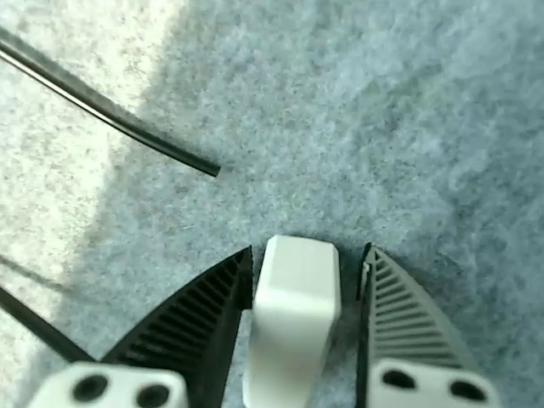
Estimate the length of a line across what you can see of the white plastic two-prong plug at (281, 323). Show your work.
True size: about 2.3 cm
Edges: (251, 319), (331, 330)
Size in the image = sqrt((331 - 251)^2 + (330 - 319)^2) = 81 px
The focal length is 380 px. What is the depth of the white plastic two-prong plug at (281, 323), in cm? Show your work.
Depth = focal length * true size / size in the image = 380 * 2.3 / 81 = 10.8 cm
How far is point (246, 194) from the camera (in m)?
0.129
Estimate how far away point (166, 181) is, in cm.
13.0
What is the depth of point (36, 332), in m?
0.150
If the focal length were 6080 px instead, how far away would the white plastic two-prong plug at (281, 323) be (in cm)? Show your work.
Depth = focal length * true size / size in the image = 6080 * 2.3 / 81 = 172.6 cm
